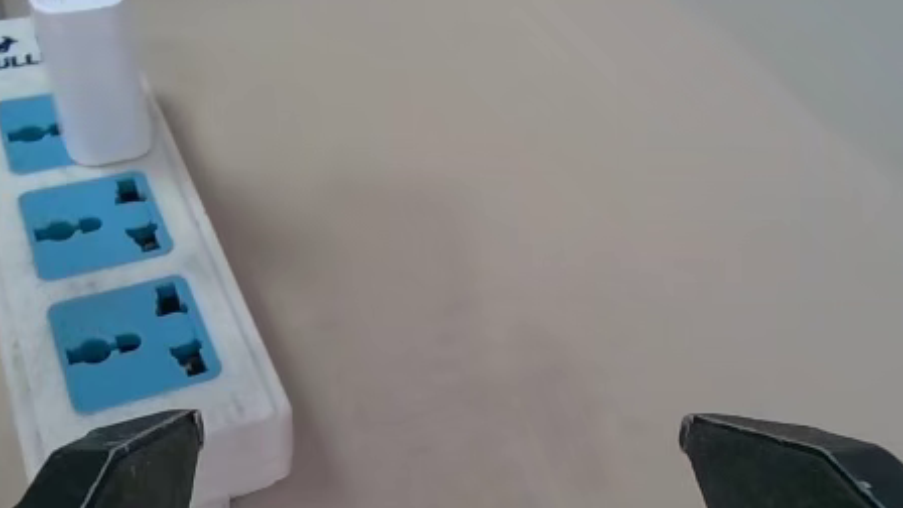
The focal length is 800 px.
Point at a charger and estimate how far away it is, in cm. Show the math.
Location: (83, 45)
Edges: (43, 58), (127, 35)
Size in the image = sqrt((127 - 43)^2 + (58 - 35)^2) = 87 px
Physical size: about 2.3 cm
Distance = focal length * physical size / size in the image = 800 * 2.3 / 87 = 21.1 cm
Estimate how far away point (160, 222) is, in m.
0.221
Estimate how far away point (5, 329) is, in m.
0.192
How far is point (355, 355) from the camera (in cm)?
23.3
